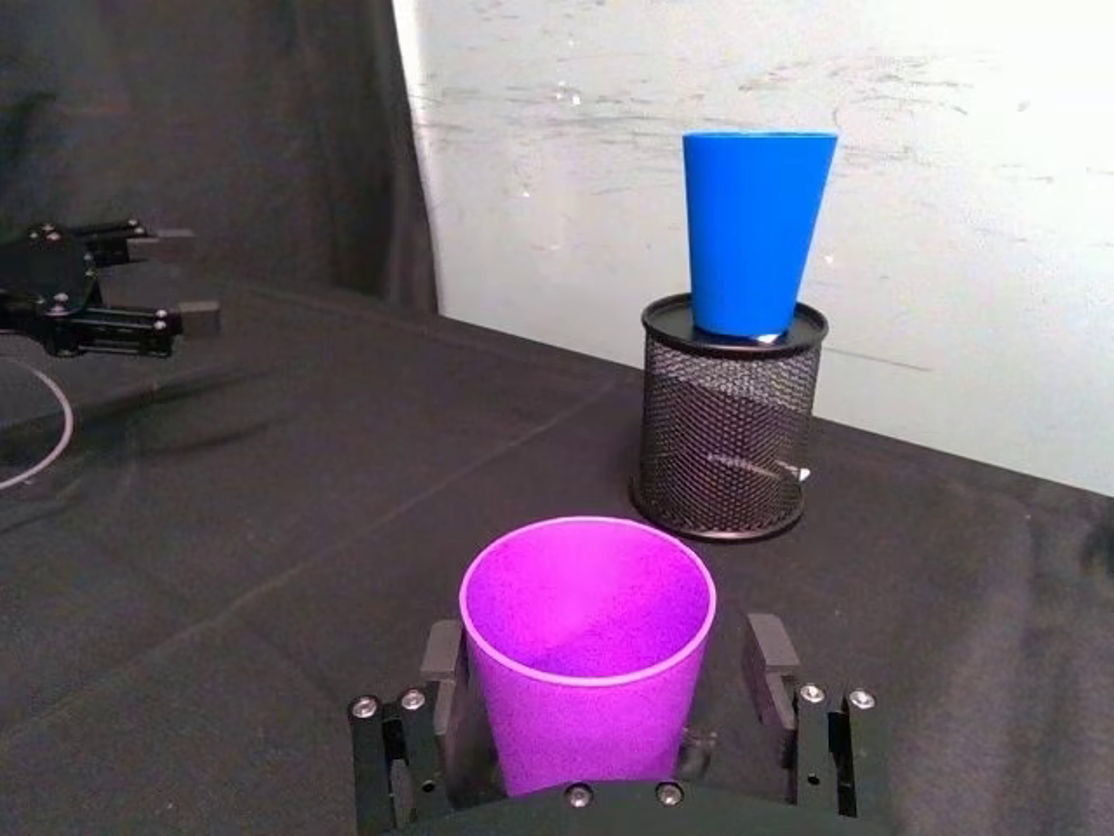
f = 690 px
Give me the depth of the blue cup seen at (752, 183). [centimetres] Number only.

26.6

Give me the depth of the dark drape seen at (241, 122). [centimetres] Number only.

81.5

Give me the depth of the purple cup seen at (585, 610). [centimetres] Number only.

21.1

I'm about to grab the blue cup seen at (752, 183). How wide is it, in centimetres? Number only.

5.0

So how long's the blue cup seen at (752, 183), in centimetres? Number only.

8.3

